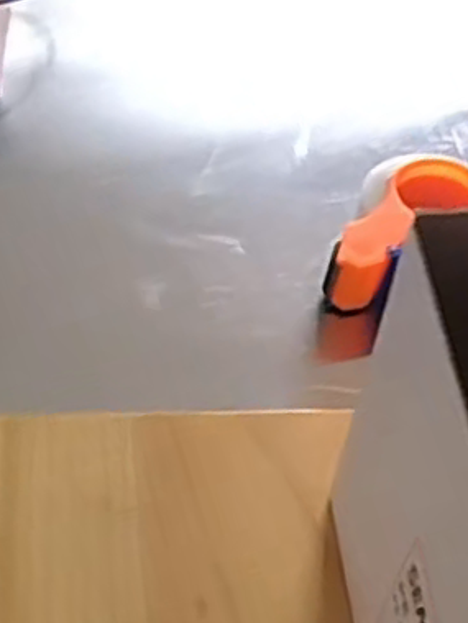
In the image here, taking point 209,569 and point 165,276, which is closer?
point 209,569

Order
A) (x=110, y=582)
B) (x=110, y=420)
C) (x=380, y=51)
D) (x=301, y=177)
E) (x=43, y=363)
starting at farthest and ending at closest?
1. (x=380, y=51)
2. (x=301, y=177)
3. (x=43, y=363)
4. (x=110, y=420)
5. (x=110, y=582)

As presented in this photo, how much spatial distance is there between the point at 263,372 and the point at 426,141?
0.323m

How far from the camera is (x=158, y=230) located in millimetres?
828

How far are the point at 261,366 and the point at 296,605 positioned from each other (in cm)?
23.5

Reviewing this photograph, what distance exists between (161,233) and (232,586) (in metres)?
0.358

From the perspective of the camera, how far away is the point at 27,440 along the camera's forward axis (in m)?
0.604

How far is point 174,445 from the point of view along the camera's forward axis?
0.615 m

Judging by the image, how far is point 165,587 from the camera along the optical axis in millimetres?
556

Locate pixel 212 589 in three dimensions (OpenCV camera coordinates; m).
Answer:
(-0.013, 0.166, 0.559)

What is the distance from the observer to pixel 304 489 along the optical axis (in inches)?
23.68

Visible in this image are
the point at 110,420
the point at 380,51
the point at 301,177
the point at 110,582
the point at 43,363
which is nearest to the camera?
the point at 110,582

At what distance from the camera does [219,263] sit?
815mm

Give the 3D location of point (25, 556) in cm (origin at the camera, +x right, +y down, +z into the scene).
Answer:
(-12.6, 14.9, 55.6)

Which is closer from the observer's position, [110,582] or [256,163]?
[110,582]

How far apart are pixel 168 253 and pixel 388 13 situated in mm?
574

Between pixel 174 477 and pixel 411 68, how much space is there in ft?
2.528

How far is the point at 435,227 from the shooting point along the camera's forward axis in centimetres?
42.6

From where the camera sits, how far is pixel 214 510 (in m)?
0.588

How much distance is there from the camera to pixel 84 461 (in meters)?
0.599

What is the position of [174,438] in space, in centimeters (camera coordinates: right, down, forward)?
(-3.9, 8.4, 61.8)

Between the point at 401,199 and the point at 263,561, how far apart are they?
343 millimetres
